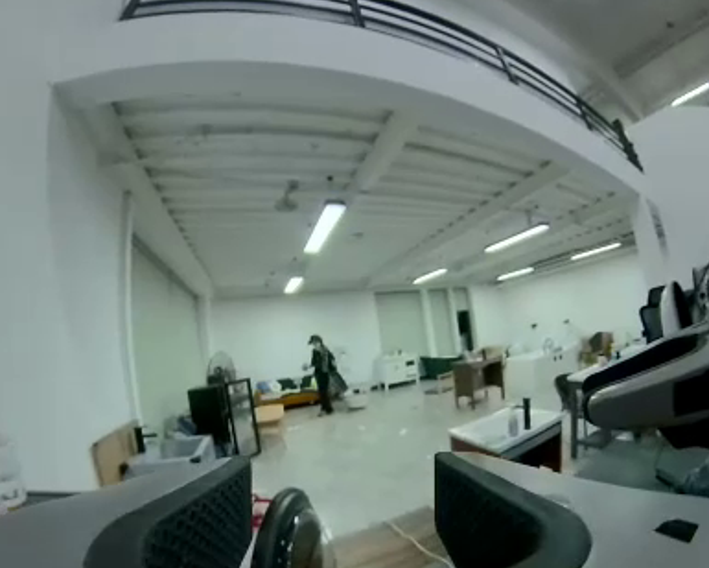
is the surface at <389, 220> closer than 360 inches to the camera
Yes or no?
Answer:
Yes.
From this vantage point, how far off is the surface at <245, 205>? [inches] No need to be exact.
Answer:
112 inches.
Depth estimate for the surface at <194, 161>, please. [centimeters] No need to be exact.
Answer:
201 centimeters.
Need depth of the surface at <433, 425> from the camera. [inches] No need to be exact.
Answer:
142 inches.
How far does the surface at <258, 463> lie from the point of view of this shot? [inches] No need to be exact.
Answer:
110 inches.
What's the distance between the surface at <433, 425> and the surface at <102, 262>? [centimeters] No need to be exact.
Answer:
415 centimeters.
